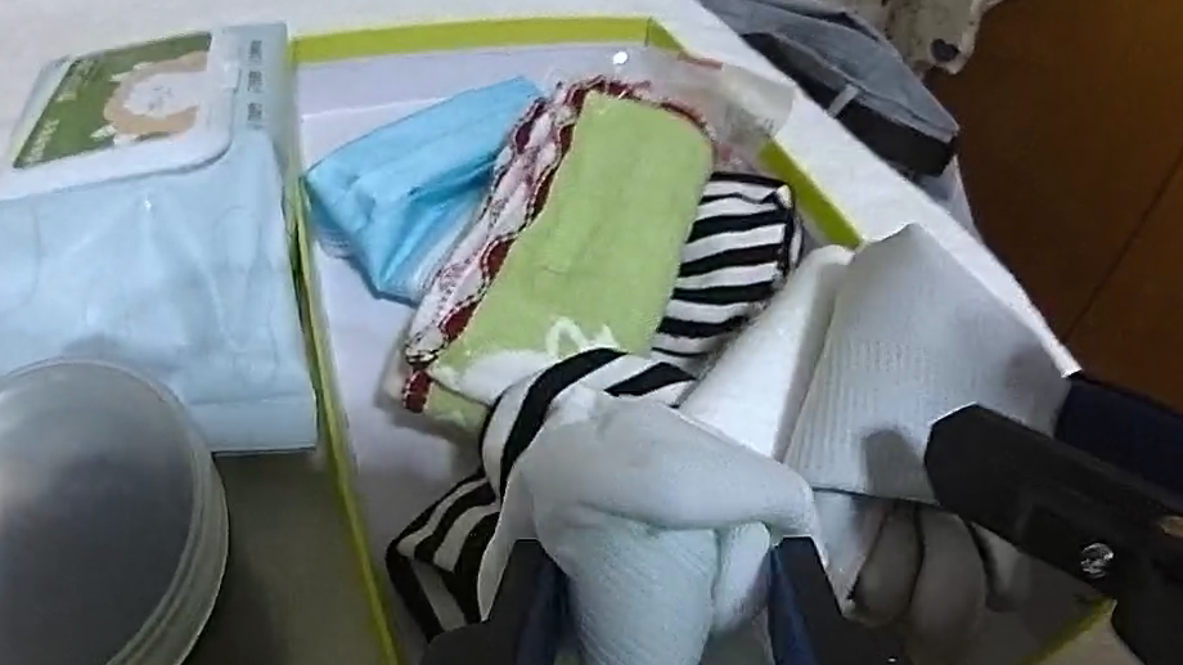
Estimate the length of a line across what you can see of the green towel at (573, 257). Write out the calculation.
Real span ≈ 3.8 cm
Endpoints: (524, 229), (664, 310)
Span in pixels = √((664 - 524)² + (310 - 229)²) = 162 px
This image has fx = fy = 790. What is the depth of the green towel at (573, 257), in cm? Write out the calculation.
Distance from the camera = focal length · real span / span in pixels = 790 · 3.8 / 162 = 18.5 cm
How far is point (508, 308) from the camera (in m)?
0.17
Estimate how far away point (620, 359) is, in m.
0.17
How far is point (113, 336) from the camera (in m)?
0.14
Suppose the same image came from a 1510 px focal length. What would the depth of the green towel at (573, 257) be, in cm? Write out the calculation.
Distance from the camera = focal length · real span / span in pixels = 1510 · 3.8 / 162 = 35.4 cm
